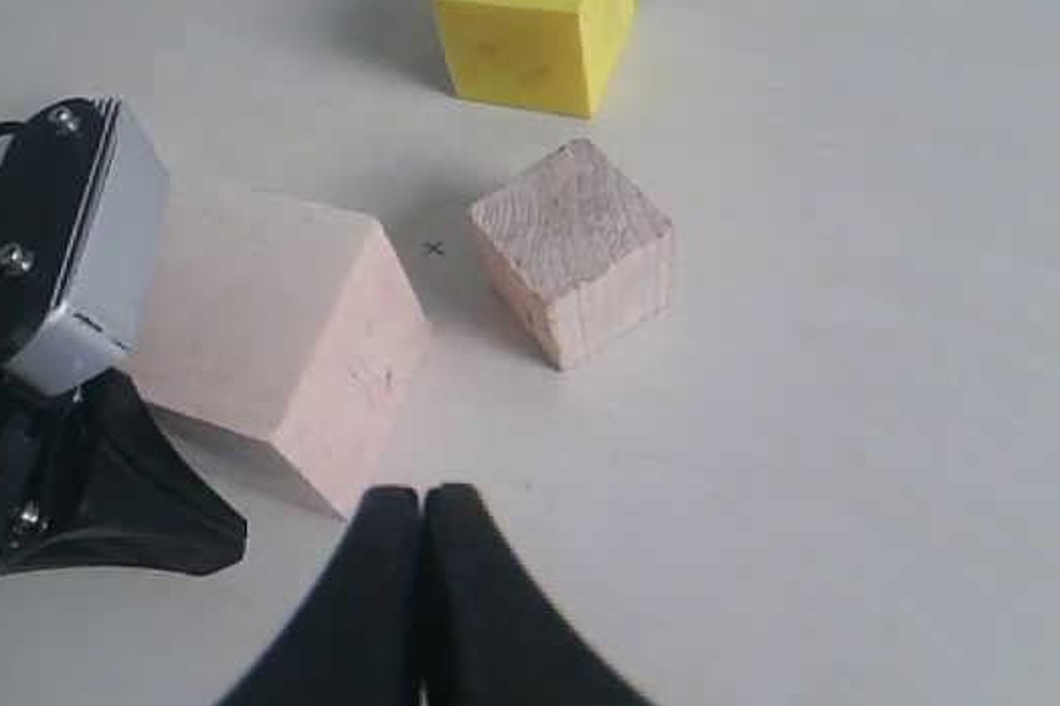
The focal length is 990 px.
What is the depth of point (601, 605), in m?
0.312
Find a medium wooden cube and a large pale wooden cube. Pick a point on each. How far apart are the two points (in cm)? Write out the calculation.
Medium wooden cube: at (577, 245), depth: about 32.0 cm
Large pale wooden cube: at (284, 330), depth: about 29.4 cm
Offset across the image: about 9.5 cm
Depth offset = 32.0 - 29.4 = 2.6 cm
Straight-line distance = sqrt(offset across the image^2 + depth offset^2) = sqrt(9.5^2 + 2.6^2) = 9.8 cm
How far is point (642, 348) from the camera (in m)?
0.351
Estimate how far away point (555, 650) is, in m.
0.081
